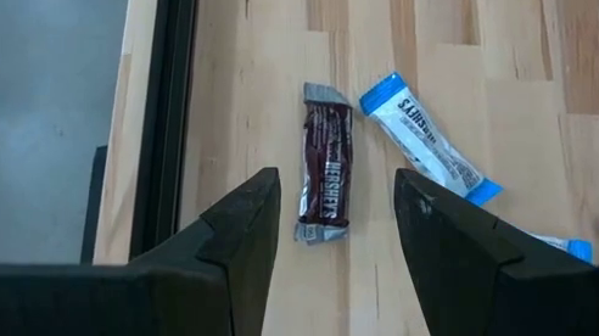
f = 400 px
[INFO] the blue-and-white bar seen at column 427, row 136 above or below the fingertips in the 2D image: Above.
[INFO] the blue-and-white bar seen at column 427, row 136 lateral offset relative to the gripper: Right 58 mm.
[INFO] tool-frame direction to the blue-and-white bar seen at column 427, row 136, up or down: Down.
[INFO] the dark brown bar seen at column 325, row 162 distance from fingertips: 110 mm.
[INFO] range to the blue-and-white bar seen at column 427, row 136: 221 mm.
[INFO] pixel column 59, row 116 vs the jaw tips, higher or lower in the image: Higher.
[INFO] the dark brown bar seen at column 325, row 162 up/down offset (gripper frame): Down 42 mm.
